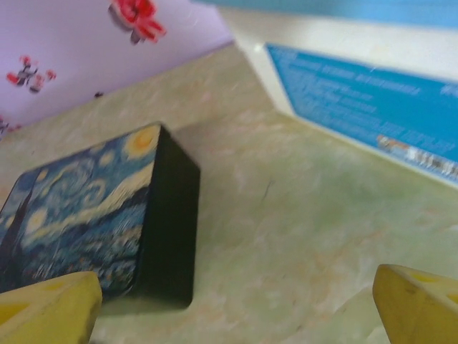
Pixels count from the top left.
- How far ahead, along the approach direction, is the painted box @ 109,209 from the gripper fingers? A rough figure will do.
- About 15 cm.
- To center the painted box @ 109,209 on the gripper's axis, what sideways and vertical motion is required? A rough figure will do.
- Move the gripper 12 cm to the left and 7 cm down.
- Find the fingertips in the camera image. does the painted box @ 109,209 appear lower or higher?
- In the camera image, the painted box @ 109,209 appears higher than the fingertips.
